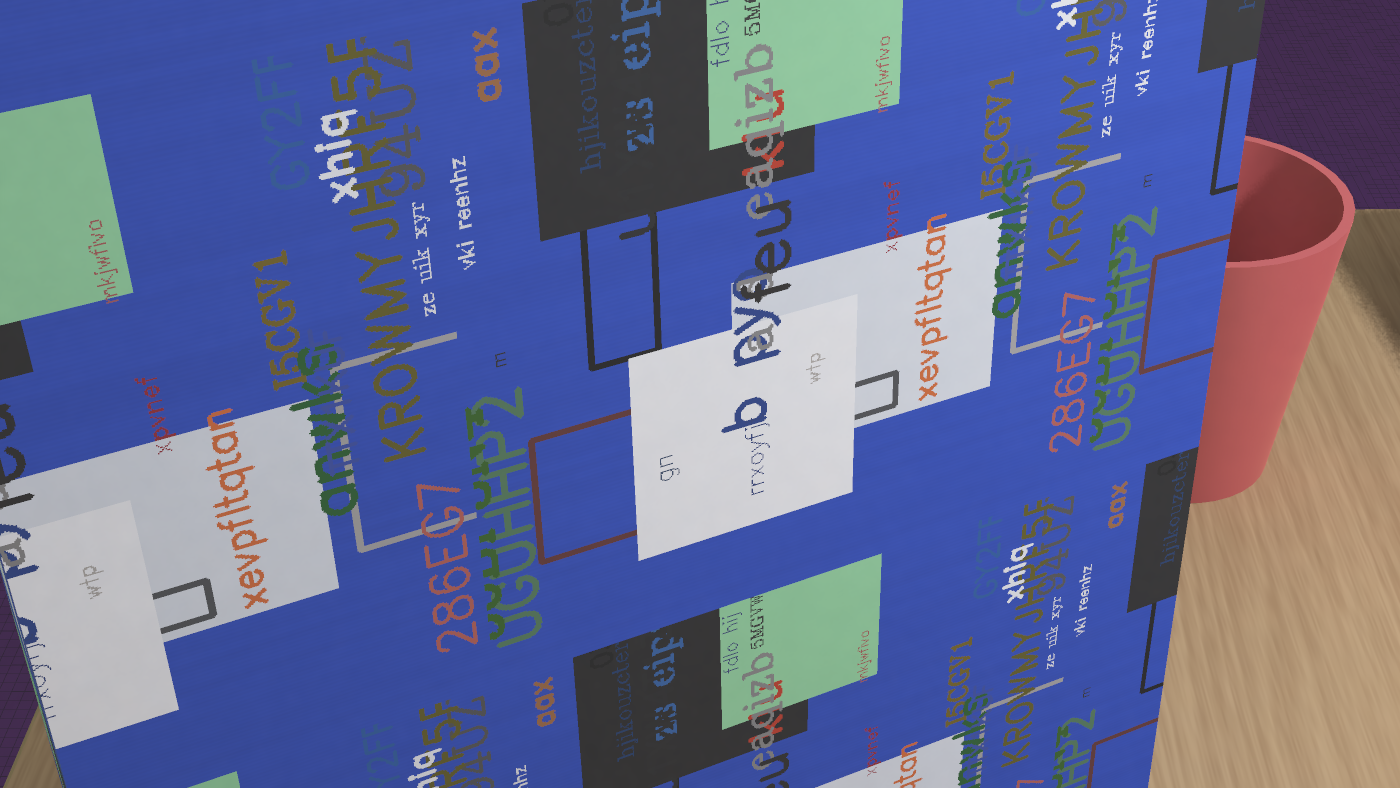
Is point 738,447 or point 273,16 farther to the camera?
point 738,447

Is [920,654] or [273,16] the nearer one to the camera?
[273,16]

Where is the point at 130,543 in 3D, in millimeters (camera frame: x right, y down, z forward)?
(-73, 19, 252)

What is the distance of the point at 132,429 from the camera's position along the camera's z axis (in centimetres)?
24.4

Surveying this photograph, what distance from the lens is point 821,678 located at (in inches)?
12.80

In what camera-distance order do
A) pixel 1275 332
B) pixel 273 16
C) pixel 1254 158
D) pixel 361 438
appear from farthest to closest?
1. pixel 1254 158
2. pixel 1275 332
3. pixel 361 438
4. pixel 273 16

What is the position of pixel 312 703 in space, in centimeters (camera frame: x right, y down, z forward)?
(-5.5, 4.4, 27.9)

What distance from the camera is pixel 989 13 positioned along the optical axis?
0.887 feet

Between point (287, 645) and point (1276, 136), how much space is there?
2.46 m

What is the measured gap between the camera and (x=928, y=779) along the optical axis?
1.154 ft

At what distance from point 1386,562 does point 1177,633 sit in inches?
2.81

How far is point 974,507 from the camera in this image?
1.051 ft

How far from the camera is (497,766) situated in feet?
0.99

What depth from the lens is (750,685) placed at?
318 millimetres

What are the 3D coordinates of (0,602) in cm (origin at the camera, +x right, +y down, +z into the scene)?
(-65.4, 19.5, 185.0)

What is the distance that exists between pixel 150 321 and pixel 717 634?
0.11m

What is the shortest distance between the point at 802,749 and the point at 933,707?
26mm

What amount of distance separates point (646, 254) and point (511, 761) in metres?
0.09

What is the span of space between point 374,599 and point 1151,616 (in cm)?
15.1

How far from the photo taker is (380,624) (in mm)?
277

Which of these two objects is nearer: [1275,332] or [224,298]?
[224,298]

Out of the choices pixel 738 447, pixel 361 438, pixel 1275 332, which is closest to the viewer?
pixel 361 438

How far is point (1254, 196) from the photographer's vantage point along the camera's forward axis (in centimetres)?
59.5
